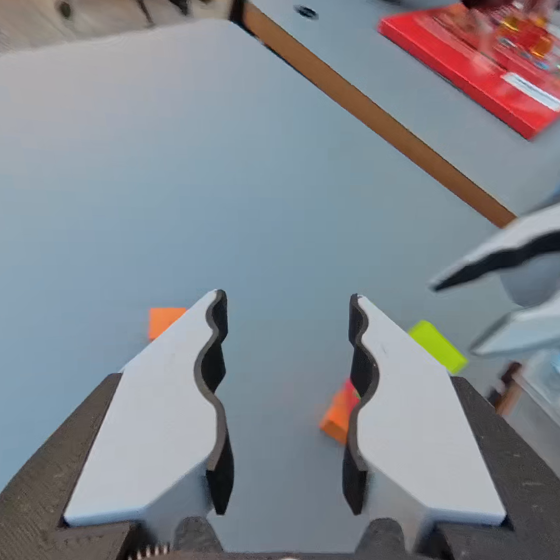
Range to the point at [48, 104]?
About 16.2 inches.
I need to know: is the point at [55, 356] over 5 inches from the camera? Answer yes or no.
Yes.
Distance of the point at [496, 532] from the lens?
About 2.1 inches.
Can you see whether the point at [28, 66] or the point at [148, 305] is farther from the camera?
The point at [28, 66].
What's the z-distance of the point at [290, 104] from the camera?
About 19.9 inches.
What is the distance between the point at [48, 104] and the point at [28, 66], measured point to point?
About 2.6 inches.
